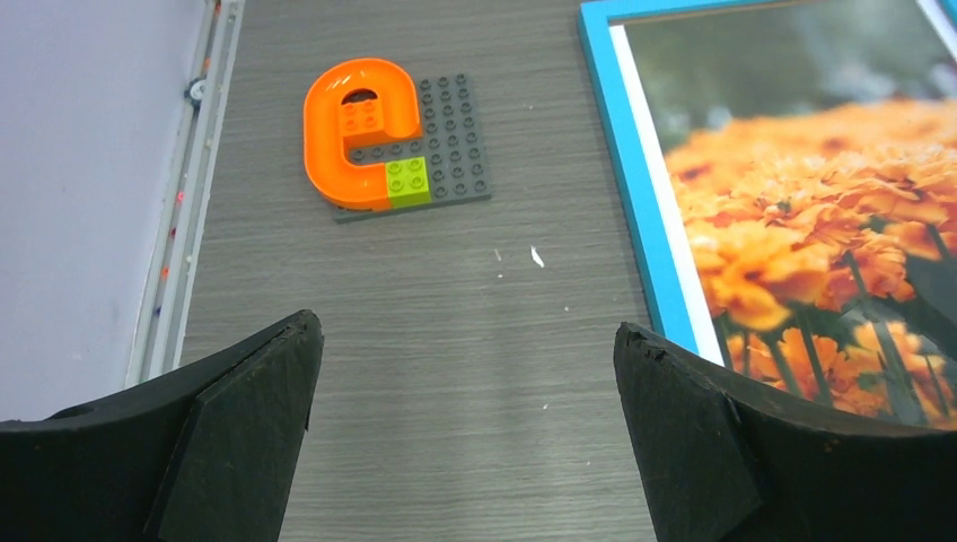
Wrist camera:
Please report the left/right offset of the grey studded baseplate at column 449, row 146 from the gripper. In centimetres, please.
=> left: 2.0 cm
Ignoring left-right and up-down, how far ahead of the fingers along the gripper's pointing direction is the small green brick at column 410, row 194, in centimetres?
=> about 20.5 cm
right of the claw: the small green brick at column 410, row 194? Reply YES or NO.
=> NO
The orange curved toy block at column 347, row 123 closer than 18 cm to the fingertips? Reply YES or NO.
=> NO
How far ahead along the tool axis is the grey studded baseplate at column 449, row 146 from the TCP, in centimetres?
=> about 26.3 cm
